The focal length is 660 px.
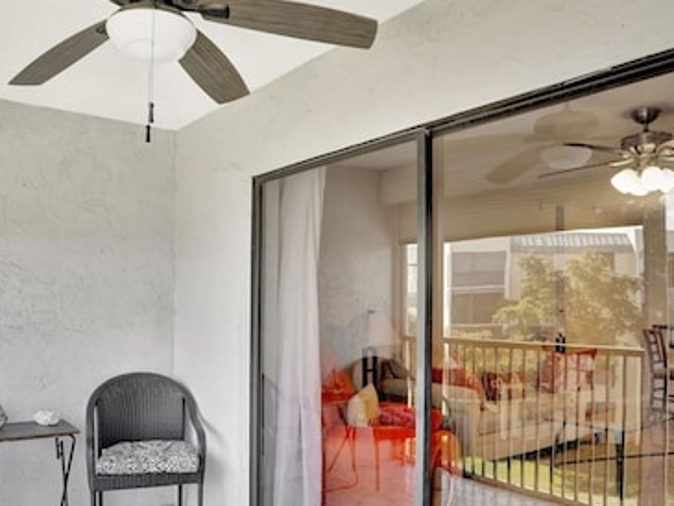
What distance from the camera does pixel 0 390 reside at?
3.73 m

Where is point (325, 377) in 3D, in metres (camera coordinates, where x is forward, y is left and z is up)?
(3.22, 0.06, -0.61)

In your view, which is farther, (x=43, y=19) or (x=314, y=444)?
(x=314, y=444)

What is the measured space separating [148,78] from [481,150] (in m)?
1.89

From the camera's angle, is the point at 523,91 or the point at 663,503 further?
the point at 523,91

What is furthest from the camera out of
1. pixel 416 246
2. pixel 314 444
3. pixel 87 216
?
pixel 87 216

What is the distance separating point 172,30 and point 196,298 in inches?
99.7

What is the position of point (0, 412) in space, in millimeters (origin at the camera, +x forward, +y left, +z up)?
(3516, 1836, -872)

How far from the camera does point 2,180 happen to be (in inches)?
150

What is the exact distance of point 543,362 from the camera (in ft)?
7.29

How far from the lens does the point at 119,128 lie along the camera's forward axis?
168 inches

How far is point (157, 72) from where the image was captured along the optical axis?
133 inches

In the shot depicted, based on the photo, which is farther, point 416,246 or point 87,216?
point 87,216

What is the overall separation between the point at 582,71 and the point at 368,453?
5.98 ft

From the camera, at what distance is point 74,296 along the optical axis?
405cm

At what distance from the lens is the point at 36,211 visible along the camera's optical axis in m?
3.94

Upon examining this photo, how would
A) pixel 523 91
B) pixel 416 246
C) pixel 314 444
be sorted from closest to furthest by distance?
pixel 523 91
pixel 416 246
pixel 314 444

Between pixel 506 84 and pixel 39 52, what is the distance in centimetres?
214

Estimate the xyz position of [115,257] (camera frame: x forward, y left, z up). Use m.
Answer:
(4.21, 1.42, -0.03)

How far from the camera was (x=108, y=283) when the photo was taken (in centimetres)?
417

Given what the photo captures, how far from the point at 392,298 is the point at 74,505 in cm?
253

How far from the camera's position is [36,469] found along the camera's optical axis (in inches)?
149

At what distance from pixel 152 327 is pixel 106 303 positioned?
0.34 metres
